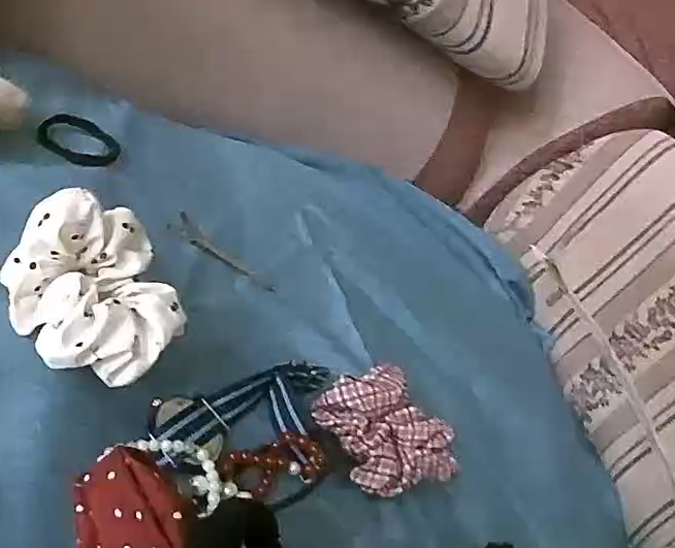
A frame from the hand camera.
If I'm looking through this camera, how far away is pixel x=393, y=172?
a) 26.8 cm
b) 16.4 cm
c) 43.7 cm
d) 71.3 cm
d
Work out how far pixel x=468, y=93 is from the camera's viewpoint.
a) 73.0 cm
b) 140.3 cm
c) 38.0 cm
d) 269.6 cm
a
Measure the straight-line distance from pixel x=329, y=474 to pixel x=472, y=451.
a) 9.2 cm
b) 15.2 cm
b
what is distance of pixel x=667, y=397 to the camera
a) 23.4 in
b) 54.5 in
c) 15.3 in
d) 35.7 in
a
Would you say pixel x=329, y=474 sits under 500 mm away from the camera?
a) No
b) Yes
b
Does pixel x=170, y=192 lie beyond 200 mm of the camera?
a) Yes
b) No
a
